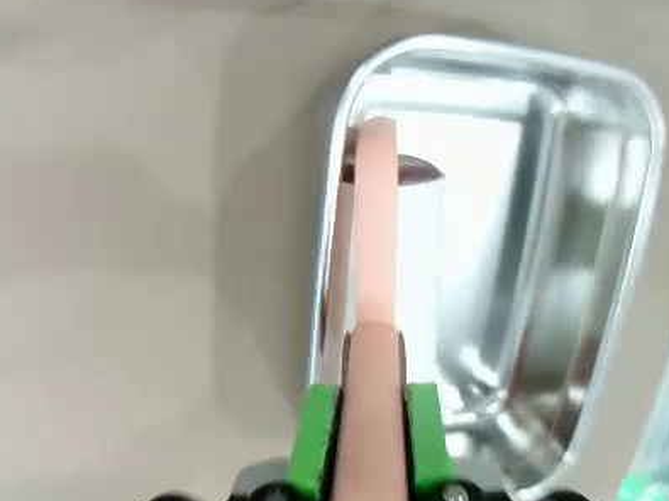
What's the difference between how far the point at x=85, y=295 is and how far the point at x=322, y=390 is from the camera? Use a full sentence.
Behind the point at x=322, y=390, at a greater camera distance, sits the point at x=85, y=295, by 8.6 centimeters.

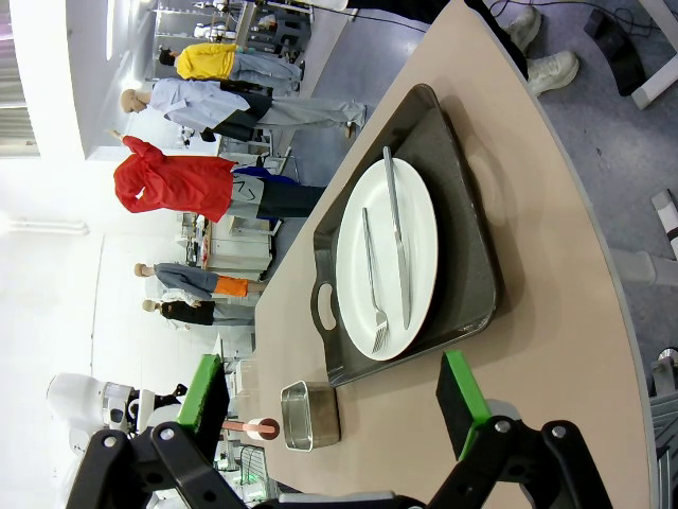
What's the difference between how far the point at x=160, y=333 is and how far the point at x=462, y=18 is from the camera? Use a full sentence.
Behind the point at x=462, y=18, at a greater camera distance, sits the point at x=160, y=333, by 475.2 centimeters.

